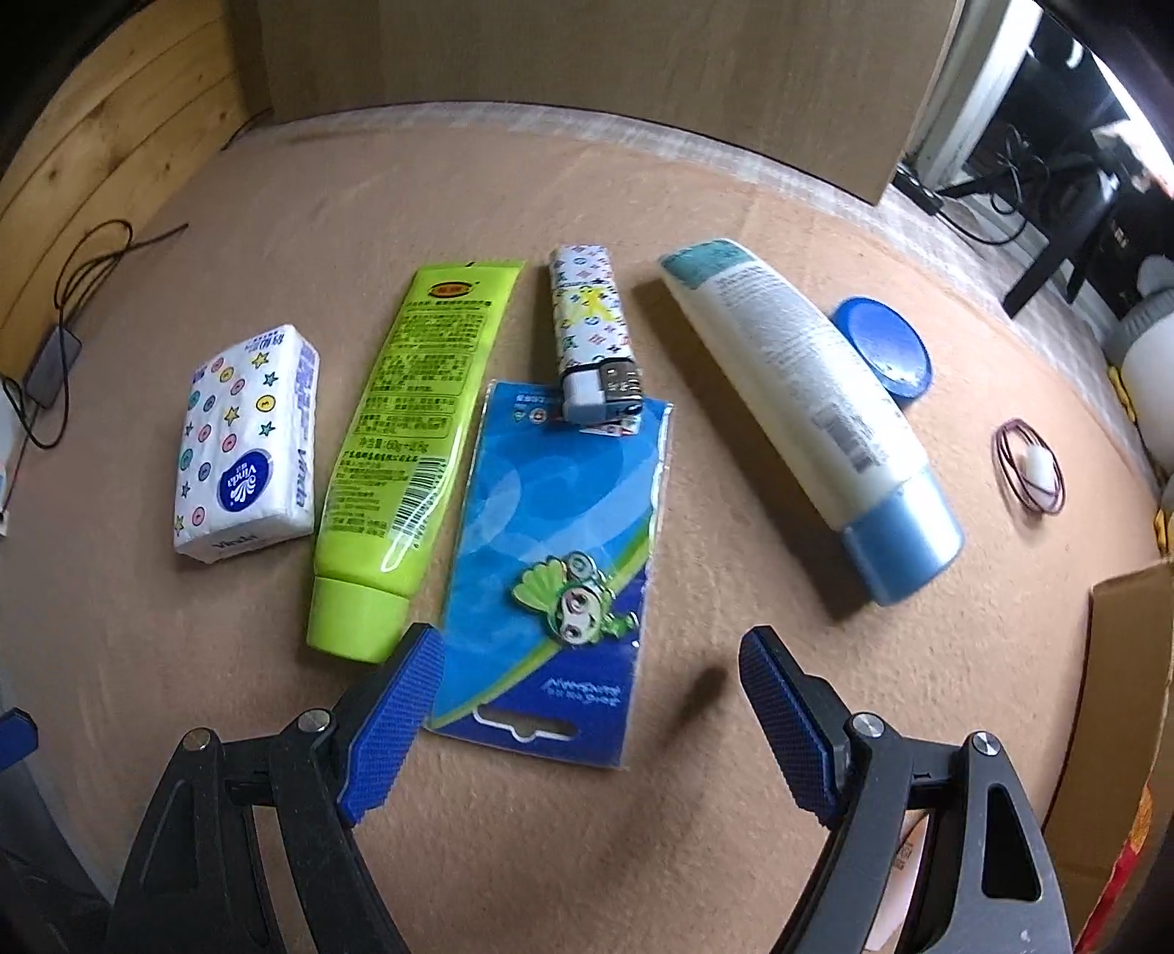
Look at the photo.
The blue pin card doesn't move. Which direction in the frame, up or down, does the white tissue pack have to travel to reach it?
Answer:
down
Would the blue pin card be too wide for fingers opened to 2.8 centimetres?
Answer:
Yep
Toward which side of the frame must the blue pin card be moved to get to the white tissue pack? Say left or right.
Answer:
left
